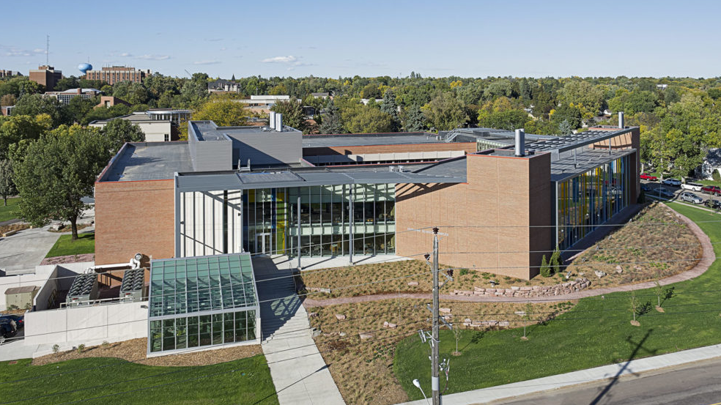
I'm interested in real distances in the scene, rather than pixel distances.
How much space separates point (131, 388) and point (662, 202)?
177 feet

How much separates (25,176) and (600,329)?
43.0m

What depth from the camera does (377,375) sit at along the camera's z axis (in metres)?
23.7

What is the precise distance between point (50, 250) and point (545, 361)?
3949 centimetres

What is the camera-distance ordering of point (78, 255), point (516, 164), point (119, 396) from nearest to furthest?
point (119, 396) < point (516, 164) < point (78, 255)

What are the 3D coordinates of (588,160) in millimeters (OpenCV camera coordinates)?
(19341, -3613, 46647)

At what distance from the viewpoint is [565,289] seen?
106ft

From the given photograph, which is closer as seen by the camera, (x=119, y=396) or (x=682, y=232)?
(x=119, y=396)

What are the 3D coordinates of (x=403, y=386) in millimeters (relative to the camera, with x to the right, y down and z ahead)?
(1787, 7677, 22823)

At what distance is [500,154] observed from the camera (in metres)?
35.0

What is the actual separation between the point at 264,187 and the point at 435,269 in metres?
19.2

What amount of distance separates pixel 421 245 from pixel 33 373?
2336 centimetres

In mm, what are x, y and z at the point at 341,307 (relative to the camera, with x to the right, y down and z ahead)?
(-1037, 5845, 30244)

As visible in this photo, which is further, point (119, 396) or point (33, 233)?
point (33, 233)

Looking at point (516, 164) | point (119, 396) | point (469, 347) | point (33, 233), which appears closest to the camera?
point (119, 396)

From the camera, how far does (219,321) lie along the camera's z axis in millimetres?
26696

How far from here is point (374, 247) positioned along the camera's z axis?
3876 centimetres

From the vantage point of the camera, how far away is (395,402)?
21.8 metres

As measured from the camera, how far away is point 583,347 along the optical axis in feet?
84.9

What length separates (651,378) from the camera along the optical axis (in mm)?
23469

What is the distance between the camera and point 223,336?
26824 millimetres

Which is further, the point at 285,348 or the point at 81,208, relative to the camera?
the point at 81,208

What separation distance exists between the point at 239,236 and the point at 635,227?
31.3 m
